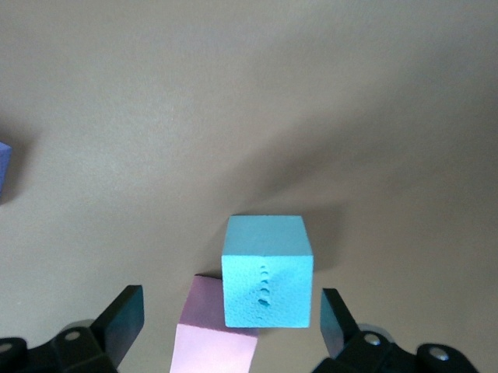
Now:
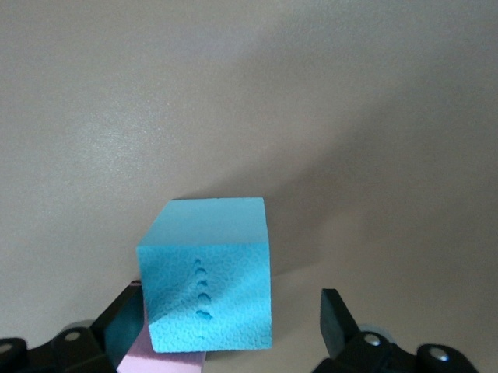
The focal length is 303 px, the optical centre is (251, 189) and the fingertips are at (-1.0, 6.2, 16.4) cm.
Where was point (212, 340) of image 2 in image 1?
[268, 320]
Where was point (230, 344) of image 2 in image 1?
[280, 323]
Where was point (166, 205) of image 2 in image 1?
[229, 220]
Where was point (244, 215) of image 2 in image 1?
[291, 232]
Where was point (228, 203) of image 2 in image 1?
[276, 221]
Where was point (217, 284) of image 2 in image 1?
[274, 282]
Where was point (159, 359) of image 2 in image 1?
[228, 331]
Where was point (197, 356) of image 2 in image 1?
[254, 330]
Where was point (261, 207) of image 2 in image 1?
[301, 224]
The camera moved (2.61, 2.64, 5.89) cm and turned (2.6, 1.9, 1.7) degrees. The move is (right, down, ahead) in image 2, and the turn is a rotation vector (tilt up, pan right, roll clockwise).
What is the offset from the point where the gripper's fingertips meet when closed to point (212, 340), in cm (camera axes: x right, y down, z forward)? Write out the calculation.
Match in image 1: (268, 320)
Lens distortion: small
With the camera's turn undone = (268, 320) rotated by (-2.6, -1.9, -1.7) degrees = (262, 336)
Disparity in x = 262 − 212 = 50 px
Pixels from centre = 262 − 251 = 11 px
Depth = (focal length × move right − pixels from centre × move ahead) ÷ disparity = (303 × 2.61 − 11 × 5.89) ÷ 50 = (790.83 − 64.79) ÷ 50 = 726.04 ÷ 50 = 14.5 cm
Right of the camera = (x − centre x) × depth ÷ focal length = (212 − 251) × 14.5 ÷ 303 = -1.9 cm
Down from the camera = (y − centre y) × depth ÷ focal length = (340 − 189) × 14.5 ÷ 303 = 7.2 cm
Offset = (right, down, depth) − fingertips = (-1.9, 7.2, 14.5) − (-1.0, 6.2, 16.4) = (-0.9, 1.0, -1.9) cm
Would closing now pinch that exact spot? yes
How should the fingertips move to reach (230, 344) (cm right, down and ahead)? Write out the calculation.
Match in image 1: (280, 323)
Lens distortion: small
With the camera's turn undone = (280, 323) rotated by (-2.6, -1.9, -1.7) degrees = (275, 339)
Disparity in x = 275 − 230 = 45 px
Pixels from centre = 275 − 251 = 24 px
Depth = (focal length × move right − pixels from centre × move ahead) ÷ disparity = (303 × 2.61 − 24 × 5.89) ÷ 45 = (790.83 − 141.36) ÷ 45 = 649.47 ÷ 45 = 14.4 cm
Right of the camera = (x − centre x) × depth ÷ focal length = (230 − 251) × 14.4 ÷ 303 = -1.0 cm
Down from the camera = (y − centre y) × depth ÷ focal length = (344 − 189) × 14.4 ÷ 303 = 7.4 cm
Offset = (right, down, depth) − fingertips = (-1.0, 7.4, 14.4) − (-1.0, 6.2, 16.4) = (0.0, 1.2, -2.0) cm
Would closing now pinch that exact spot? maybe
